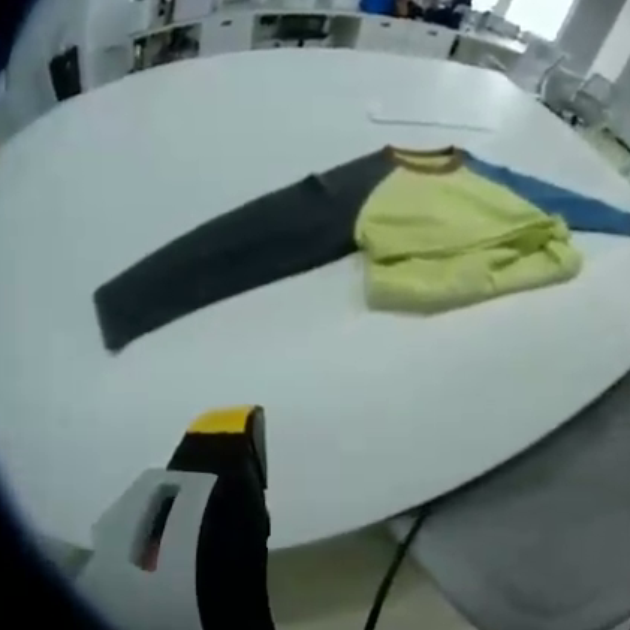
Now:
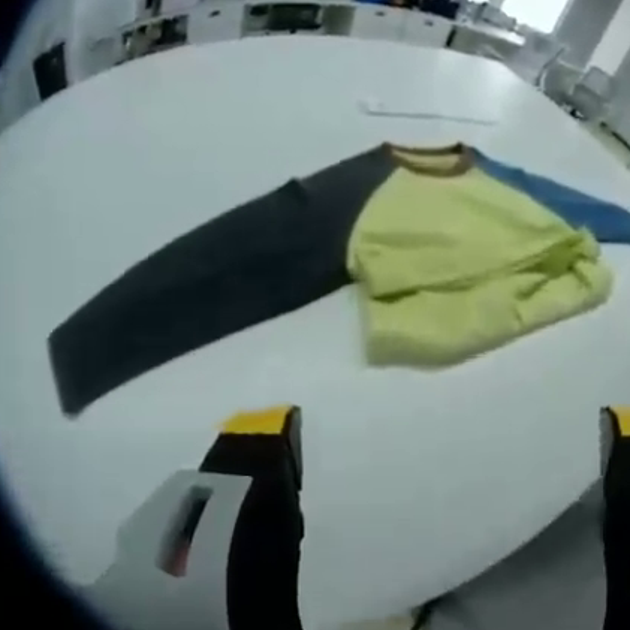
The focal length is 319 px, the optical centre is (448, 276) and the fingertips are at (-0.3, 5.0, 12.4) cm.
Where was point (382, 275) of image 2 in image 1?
[382, 245]
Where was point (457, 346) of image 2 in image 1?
[440, 298]
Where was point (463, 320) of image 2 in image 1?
[444, 281]
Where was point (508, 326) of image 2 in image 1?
[481, 288]
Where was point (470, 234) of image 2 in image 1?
[455, 217]
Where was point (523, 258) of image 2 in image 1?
[498, 236]
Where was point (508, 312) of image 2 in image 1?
[482, 277]
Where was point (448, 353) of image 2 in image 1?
[433, 303]
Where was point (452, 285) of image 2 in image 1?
[436, 254]
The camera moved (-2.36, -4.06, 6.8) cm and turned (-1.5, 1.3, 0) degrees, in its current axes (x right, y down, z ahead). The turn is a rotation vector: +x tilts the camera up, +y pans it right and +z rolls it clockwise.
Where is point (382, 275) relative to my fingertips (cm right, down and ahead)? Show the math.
Match in image 1: (382, 245)
Lens distortion: small
With the camera's turn undone = (382, 245) rotated by (1.5, -1.3, 0) degrees = (374, 236)
Disparity in y = 236 - 275 = -39 px
Pixels from centre = 236 - 276 = -40 px
Depth = (focal length × move down - pixels from centre × move ahead) / disparity = (319 × (-4.06) - (-40) × 6.8) / (-39) = (-1295.14 - (-272)) / (-39) = -1023.14 / (-39) = 26.2 cm
Right of the camera = (x - centre x) × depth / focal length = (382 - 448) × 26.2 / 319 = -5.4 cm
Down from the camera = (y - centre y) × depth / focal length = (275 - 276) × 26.2 / 319 = -0.1 cm
From the fingertips = (right, down, depth) - fingertips = (-5.4, -0.1, 26.2) - (-0.3, 5.0, 12.4) = (-5.1, -5.1, 13.8) cm
Would closing now pinch that exact spot? no
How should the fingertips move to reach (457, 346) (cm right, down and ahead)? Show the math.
Match in image 1: (440, 298)
Lens distortion: small
With the camera's turn undone = (440, 298) rotated by (1.5, -1.3, 0) degrees = (433, 290)
Disparity in y = 290 - 346 = -56 px
Pixels from centre = 290 - 276 = 14 px
Depth = (focal length × move down - pixels from centre × move ahead) / disparity = (319 × (-4.06) - 14 × 6.8) / (-56) = (-1295.14 - 95.2) / (-56) = -1390.34 / (-56) = 24.8 cm
Right of the camera = (x - centre x) × depth / focal length = (457 - 448) × 24.8 / 319 = 0.7 cm
Down from the camera = (y - centre y) × depth / focal length = (346 - 276) × 24.8 / 319 = 5.4 cm
From the fingertips = (right, down, depth) - fingertips = (0.7, 5.4, 24.8) - (-0.3, 5.0, 12.4) = (1.0, 0.4, 12.4) cm
Would closing now pinch that exact spot? no
